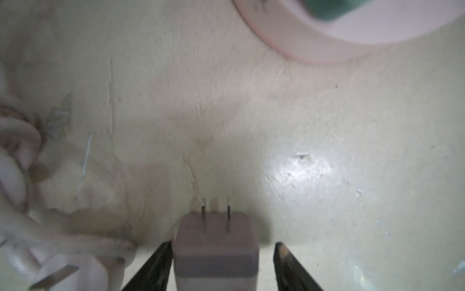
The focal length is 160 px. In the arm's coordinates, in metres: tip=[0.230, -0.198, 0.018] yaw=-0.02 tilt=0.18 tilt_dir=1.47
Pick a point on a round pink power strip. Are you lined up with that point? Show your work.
Round pink power strip: at (390, 16)
Where the gripper would land: (222, 234)
Error right in the picture ≈ 0.053 m
Error up in the picture ≈ 0.095 m
Picture right, in the arm's axes = (cos(yaw), sin(yaw)) = (cos(-0.02), sin(-0.02)) = (1.000, -0.020)
Picture up, in the arm's axes = (-sin(yaw), cos(yaw)) = (0.020, 1.000)
Move = error right · picture right + error up · picture up = 0.053 · (1.000, -0.020) + 0.095 · (0.020, 1.000) = (0.055, 0.094) m
Goal = tip + move = (0.230, -0.198) + (0.055, 0.094) = (0.285, -0.104) m
Length of the move = √(0.055² + 0.094²) = 0.109 m
Lined up (within 0.02 m)? 0.109 ≥ 0.02, so no
